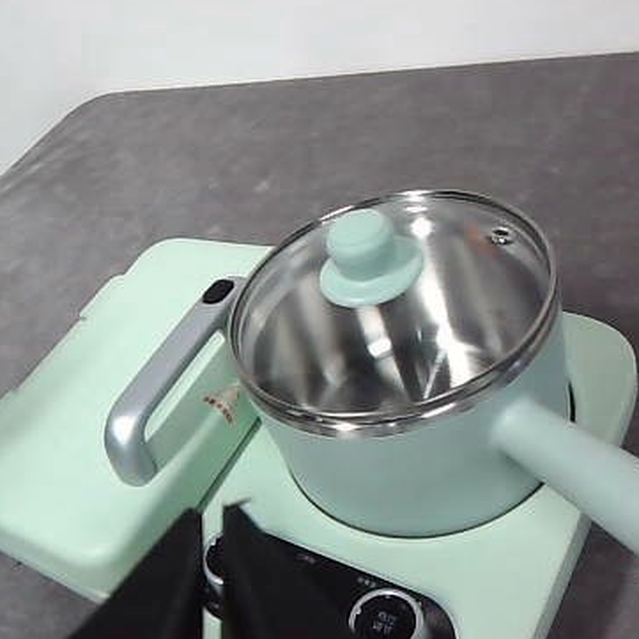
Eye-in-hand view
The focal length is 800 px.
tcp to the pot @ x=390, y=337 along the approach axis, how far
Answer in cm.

24.0 centimetres

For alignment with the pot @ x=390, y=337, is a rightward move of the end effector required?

yep

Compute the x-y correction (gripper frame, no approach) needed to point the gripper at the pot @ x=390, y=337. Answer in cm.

right by 8.3 centimetres, down by 5.9 centimetres

